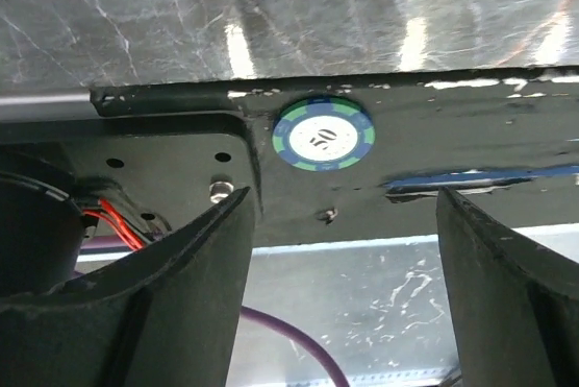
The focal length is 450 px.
From where the picture was taken, the round teal-and-blue poker chip at pixel [323, 130] is about 17.4 cm away.
The round teal-and-blue poker chip at pixel [323, 130] has a width of 4.0 cm.
